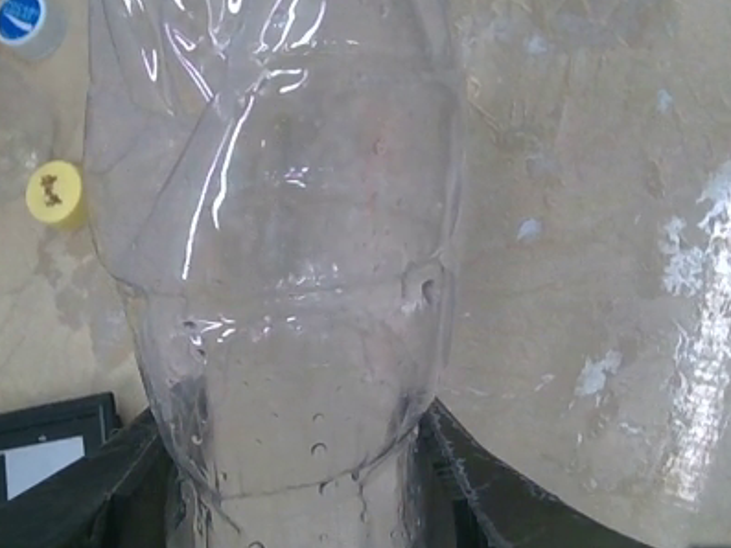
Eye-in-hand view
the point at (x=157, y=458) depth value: 10.4 cm.
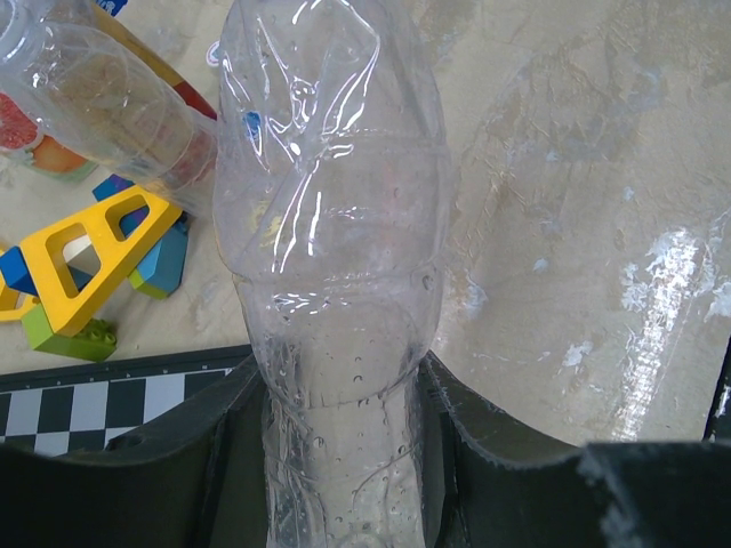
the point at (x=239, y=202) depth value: 8.7 cm.
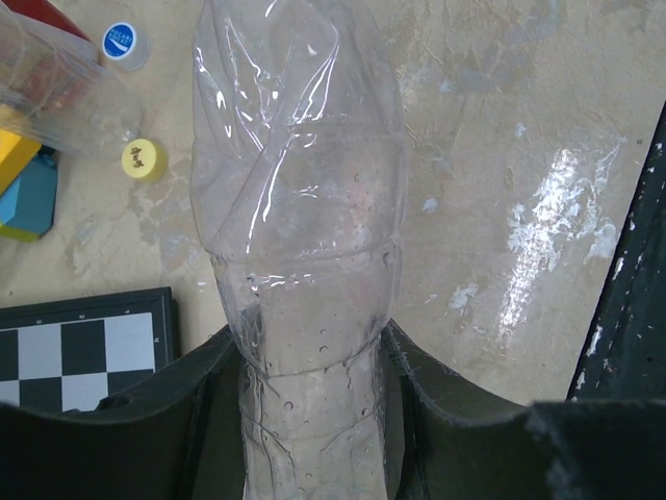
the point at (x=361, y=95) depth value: 8.2 cm.
